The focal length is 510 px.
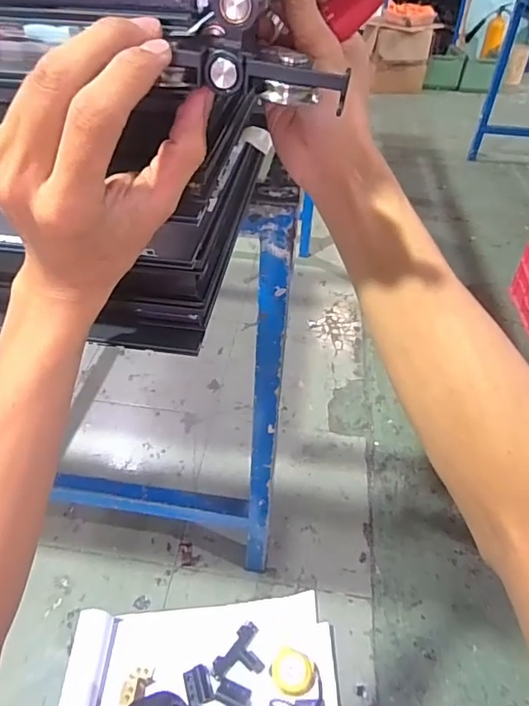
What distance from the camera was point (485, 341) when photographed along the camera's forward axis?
291mm

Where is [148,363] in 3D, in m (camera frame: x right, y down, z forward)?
(-0.329, 0.028, 1.432)

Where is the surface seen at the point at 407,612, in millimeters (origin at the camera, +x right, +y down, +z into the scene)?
(261, 473, 973)

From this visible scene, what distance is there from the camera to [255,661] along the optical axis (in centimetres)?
88.6

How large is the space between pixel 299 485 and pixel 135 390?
0.508m

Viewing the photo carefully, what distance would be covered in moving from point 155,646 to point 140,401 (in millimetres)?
591

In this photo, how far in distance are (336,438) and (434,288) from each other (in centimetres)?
101.2

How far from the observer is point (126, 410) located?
1308 millimetres

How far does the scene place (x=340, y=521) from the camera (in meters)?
1.115

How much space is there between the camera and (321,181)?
0.313 meters

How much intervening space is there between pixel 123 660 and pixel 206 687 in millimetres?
146

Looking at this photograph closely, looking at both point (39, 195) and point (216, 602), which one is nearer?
point (39, 195)

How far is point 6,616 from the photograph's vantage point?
289mm

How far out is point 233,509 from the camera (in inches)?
35.62

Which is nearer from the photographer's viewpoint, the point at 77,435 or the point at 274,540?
the point at 274,540

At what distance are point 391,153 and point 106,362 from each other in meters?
1.907

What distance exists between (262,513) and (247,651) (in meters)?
0.229

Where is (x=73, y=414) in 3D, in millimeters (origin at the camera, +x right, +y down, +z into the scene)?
(-483, 152, 1280)

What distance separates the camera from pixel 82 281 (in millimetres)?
257

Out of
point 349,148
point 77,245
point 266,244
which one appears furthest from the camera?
point 266,244

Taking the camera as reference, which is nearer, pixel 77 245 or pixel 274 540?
pixel 77 245

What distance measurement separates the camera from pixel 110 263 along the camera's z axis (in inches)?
10.19

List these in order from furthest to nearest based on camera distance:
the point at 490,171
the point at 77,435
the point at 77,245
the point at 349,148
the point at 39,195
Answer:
the point at 490,171 → the point at 77,435 → the point at 349,148 → the point at 77,245 → the point at 39,195
